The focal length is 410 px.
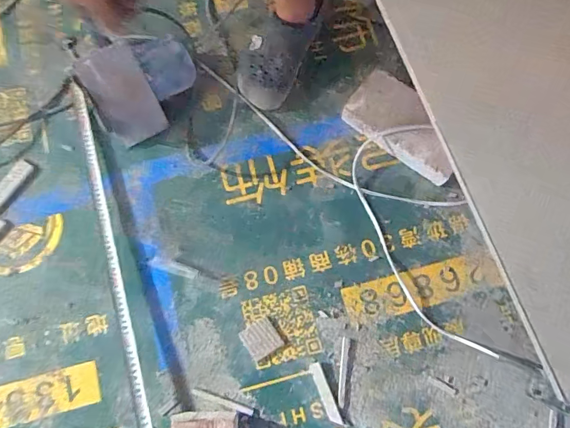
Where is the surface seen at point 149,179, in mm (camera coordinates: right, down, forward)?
(-245, -64, 737)

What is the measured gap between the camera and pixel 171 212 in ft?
2.389

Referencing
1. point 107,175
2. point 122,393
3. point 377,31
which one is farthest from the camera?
point 377,31

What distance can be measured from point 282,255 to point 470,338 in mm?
344

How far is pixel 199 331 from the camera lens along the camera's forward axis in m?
0.689

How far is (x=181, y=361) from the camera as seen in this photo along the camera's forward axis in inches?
26.60

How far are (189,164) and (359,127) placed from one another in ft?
1.042

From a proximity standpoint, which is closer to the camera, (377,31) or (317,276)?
(317,276)

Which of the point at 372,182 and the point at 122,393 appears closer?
the point at 122,393

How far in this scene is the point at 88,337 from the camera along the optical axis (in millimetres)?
681

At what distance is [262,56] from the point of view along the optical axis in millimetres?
758

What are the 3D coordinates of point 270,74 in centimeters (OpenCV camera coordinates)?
(-2.6, -25.2, 73.5)

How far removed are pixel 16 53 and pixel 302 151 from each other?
593mm

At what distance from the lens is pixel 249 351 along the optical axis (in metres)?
0.685

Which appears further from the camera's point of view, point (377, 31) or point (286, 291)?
point (377, 31)

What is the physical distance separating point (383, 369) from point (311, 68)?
1.871 feet

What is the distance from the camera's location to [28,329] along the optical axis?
2.221 ft

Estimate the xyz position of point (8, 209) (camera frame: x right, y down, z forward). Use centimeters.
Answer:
(-49.2, -0.8, 72.0)

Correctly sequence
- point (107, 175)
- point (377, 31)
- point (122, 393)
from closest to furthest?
1. point (122, 393)
2. point (107, 175)
3. point (377, 31)

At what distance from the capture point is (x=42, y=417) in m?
0.652

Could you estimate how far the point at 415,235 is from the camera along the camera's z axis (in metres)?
0.727

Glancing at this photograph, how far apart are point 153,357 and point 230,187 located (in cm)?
31.7

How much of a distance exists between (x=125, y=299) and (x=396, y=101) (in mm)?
573
